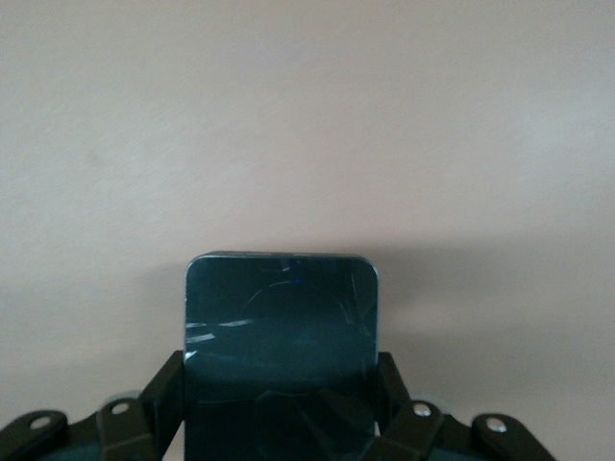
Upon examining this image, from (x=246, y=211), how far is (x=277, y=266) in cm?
6.2

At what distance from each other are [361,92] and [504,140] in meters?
0.081

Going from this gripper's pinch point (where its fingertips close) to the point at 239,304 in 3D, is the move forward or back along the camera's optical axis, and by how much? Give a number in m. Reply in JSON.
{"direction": "back", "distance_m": 0.025}

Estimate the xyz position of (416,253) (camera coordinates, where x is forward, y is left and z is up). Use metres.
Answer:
(0.198, -0.057, -0.011)

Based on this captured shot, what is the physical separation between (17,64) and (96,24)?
1.72 inches

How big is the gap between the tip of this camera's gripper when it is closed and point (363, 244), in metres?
0.074

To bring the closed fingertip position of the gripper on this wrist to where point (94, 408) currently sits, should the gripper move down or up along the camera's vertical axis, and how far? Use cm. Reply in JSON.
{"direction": "down", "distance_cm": 3.2}

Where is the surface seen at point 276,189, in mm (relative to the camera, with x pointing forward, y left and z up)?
(193, 17, 22)

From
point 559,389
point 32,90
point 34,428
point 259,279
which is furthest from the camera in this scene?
point 559,389

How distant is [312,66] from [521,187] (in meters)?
0.129

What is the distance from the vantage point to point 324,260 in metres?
0.141

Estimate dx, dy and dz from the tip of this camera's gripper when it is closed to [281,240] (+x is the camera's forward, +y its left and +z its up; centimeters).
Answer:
(3.0, 0.4, 5.5)

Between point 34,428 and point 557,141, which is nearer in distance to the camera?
point 34,428

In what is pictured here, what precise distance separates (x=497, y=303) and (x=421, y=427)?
125mm

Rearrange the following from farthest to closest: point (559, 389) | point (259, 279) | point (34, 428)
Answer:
point (559, 389), point (259, 279), point (34, 428)

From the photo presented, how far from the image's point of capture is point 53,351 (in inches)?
7.44

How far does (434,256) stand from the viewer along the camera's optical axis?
199mm

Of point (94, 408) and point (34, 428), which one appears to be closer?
point (34, 428)

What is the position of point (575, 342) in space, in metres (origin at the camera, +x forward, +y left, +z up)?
(0.205, -0.148, -0.062)

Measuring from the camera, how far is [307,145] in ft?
0.634

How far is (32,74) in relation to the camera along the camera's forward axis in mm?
184

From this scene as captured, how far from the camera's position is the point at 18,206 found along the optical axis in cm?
18.6

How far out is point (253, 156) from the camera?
192 mm

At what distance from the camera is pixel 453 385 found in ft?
0.663

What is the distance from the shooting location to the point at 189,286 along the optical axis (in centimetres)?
13.8

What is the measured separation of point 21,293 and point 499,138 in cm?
26.2

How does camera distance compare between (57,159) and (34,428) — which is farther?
(57,159)
